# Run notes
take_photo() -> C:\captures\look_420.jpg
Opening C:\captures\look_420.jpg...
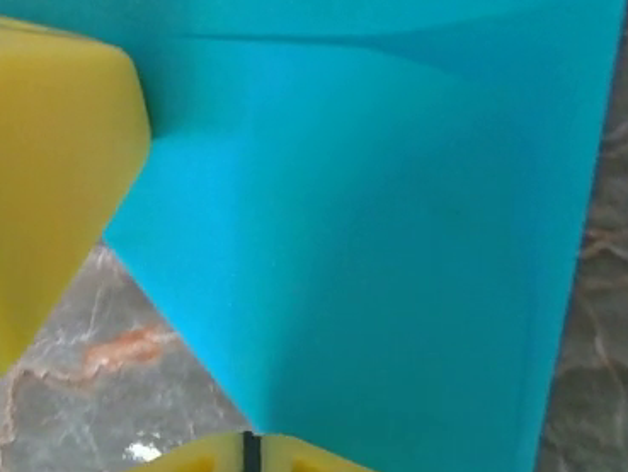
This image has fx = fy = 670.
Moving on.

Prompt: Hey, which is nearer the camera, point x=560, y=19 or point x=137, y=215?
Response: Point x=560, y=19

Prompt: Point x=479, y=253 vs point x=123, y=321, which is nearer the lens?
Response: Point x=479, y=253

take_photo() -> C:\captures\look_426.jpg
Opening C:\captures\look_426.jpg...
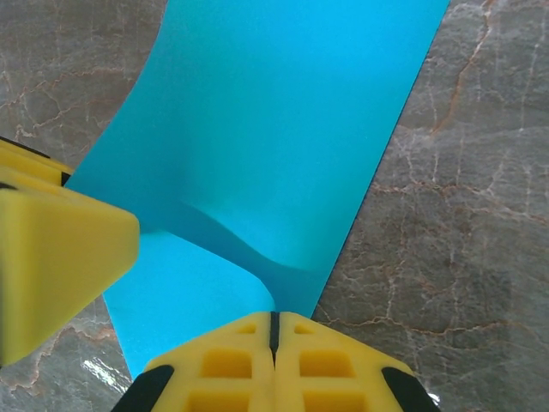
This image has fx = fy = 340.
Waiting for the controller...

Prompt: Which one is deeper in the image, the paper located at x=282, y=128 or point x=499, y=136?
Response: The paper located at x=282, y=128

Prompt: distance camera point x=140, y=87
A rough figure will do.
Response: About 13 centimeters

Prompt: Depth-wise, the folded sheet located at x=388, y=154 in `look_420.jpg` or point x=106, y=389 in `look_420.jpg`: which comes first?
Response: The folded sheet located at x=388, y=154 in `look_420.jpg`

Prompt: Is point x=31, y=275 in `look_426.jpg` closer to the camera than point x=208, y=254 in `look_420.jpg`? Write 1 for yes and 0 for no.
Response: 1

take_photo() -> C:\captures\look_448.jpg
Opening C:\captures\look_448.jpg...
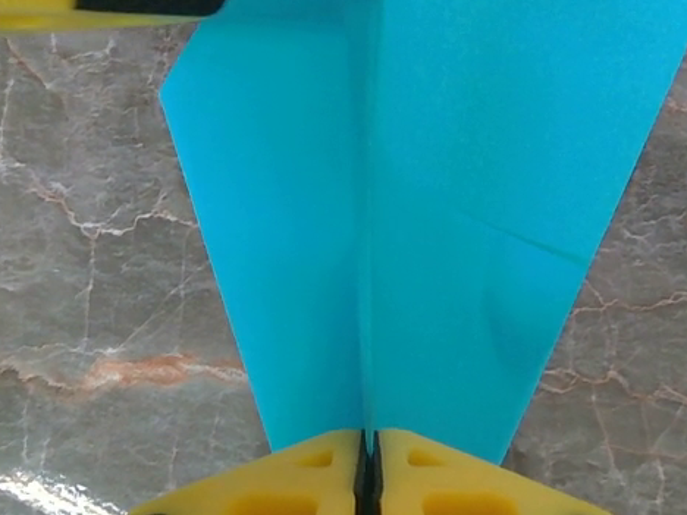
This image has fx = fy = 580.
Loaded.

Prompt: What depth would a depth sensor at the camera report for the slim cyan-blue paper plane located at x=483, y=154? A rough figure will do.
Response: About 11 centimeters

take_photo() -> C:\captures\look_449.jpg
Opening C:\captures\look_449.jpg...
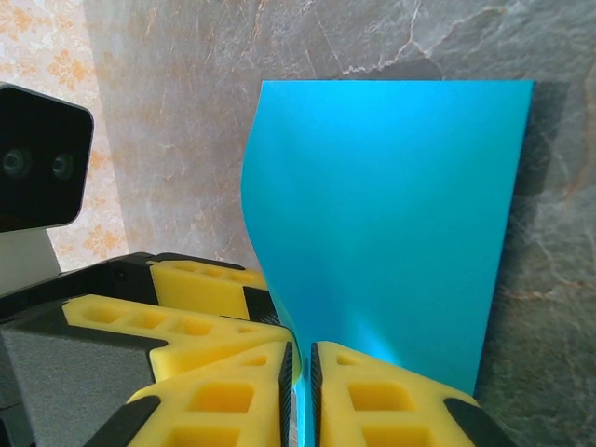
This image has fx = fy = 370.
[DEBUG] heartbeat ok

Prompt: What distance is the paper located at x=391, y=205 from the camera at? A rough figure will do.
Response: About 8 centimeters

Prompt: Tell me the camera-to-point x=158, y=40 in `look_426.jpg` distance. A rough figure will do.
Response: About 13 centimeters

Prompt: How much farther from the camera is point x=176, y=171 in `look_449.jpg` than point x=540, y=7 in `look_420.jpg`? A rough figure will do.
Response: 19 centimeters

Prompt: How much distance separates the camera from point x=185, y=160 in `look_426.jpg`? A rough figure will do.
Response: About 12 centimeters

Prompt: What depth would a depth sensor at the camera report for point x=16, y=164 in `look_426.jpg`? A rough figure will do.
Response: About 10 centimeters

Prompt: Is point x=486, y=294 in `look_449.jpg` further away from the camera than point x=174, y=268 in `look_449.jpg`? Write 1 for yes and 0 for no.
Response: 0

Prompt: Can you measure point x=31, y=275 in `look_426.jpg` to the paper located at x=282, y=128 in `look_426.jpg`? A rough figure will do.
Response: About 8 centimeters

